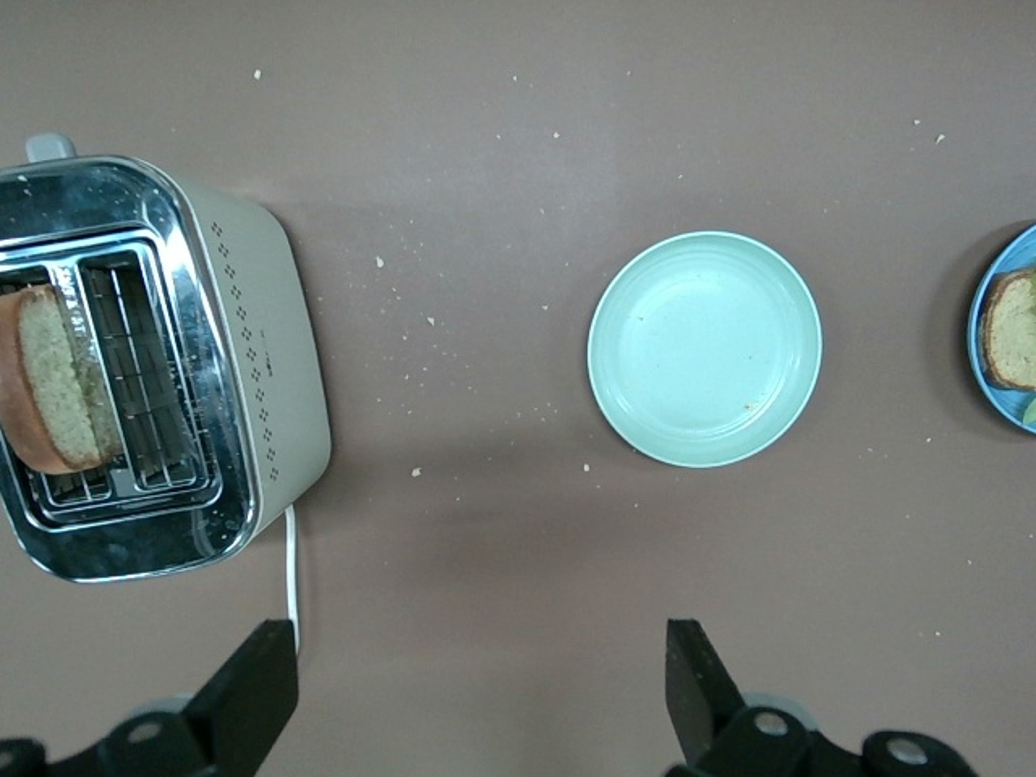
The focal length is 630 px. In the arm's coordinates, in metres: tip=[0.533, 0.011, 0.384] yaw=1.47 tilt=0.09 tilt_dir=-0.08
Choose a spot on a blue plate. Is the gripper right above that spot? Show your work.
Blue plate: pixel (703, 356)
Where the gripper would land: (510, 387)
Error right in the image: about 0.168 m
Error up in the image: about 0.024 m
Image right, in the arm's axes = (cos(yaw), sin(yaw)) = (cos(1.47), sin(1.47)) = (0.101, 0.995)
Image up, in the arm's axes = (-sin(yaw), cos(yaw)) = (-0.995, 0.101)
Move = error right * image right + error up * image up = 0.168 * (0.101, 0.995) + 0.024 * (-0.995, 0.101) = (-0.007, 0.170) m
New position = tip + move = (0.533, 0.011) + (-0.007, 0.170) = (0.526, 0.181) m
Distance to move = sqrt((-0.007)^2 + 0.170^2) = 0.170 m
Lined up (within 0.02 m)? 0.170 >= 0.02, so no
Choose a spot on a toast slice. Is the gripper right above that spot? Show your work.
Toast slice: pixel (59, 421)
Where the gripper would land: (510, 387)
Error right in the image: about -0.239 m
Error up in the image: about 0.023 m, ignoring height (the point only appears below the landing spot because of the viewpoint)
Image right, in the arm's axes = (cos(yaw), sin(yaw)) = (cos(1.47), sin(1.47)) = (0.101, 0.995)
Image up, in the arm's axes = (-sin(yaw), cos(yaw)) = (-0.995, 0.101)
Move = error right * image right + error up * image up = -0.239 * (0.101, 0.995) + 0.023 * (-0.995, 0.101) = (-0.047, -0.235) m
New position = tip + move = (0.533, 0.011) + (-0.047, -0.235) = (0.486, -0.224) m
Distance to move = sqrt((-0.047)^2 + (-0.235)^2) = 0.240 m
Lined up (within 0.02 m)? 0.240 >= 0.02, so no
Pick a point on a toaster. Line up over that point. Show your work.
Toaster: pixel (174, 275)
Where the gripper would land: (510, 387)
Error right in the image: about -0.186 m
Error up in the image: about 0.099 m
Image right, in the arm's axes = (cos(yaw), sin(yaw)) = (cos(1.47), sin(1.47)) = (0.101, 0.995)
Image up, in the arm's axes = (-sin(yaw), cos(yaw)) = (-0.995, 0.101)
Move = error right * image right + error up * image up = -0.186 * (0.101, 0.995) + 0.099 * (-0.995, 0.101) = (-0.117, -0.175) m
New position = tip + move = (0.533, 0.011) + (-0.117, -0.175) = (0.416, -0.164) m
Distance to move = sqrt((-0.117)^2 + (-0.175)^2) = 0.211 m
Lined up before moving (within 0.02 m)? 0.211 >= 0.02, so no
